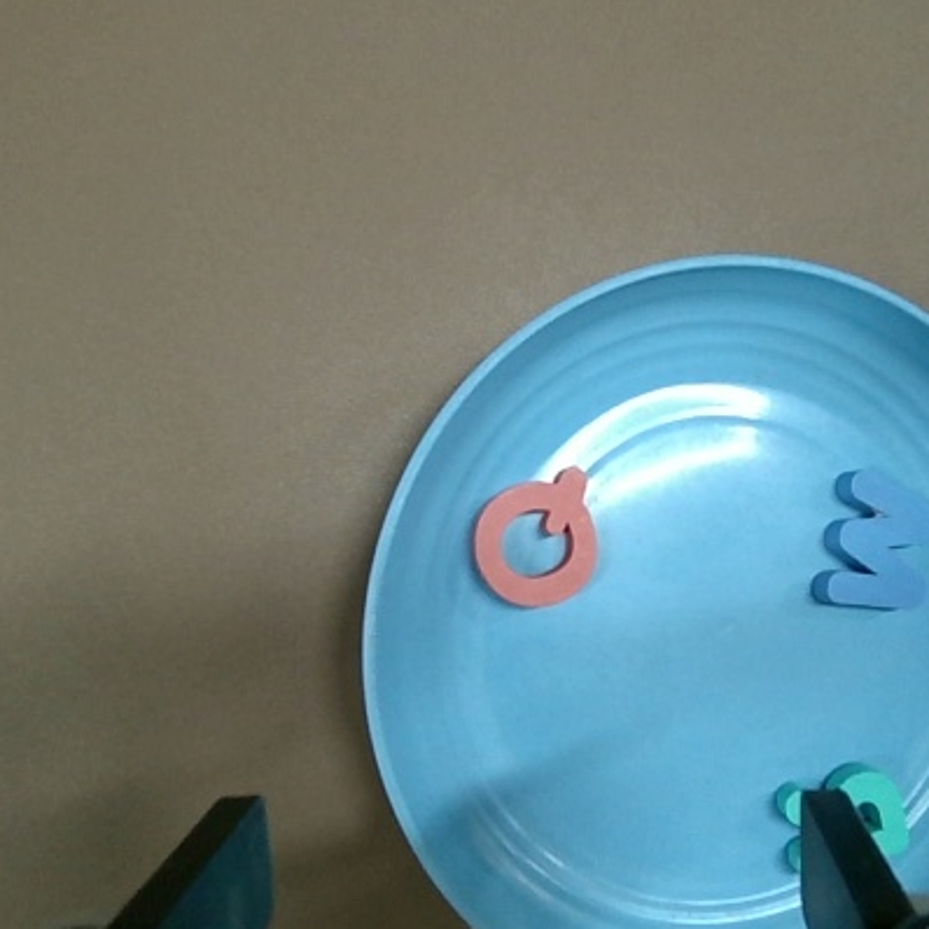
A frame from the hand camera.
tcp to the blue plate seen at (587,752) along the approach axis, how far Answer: Roughly 74 mm ahead of the tips.
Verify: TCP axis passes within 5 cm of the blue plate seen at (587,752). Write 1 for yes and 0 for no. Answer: 1
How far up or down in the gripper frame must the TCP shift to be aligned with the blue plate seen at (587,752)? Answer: Shift 23 mm down.
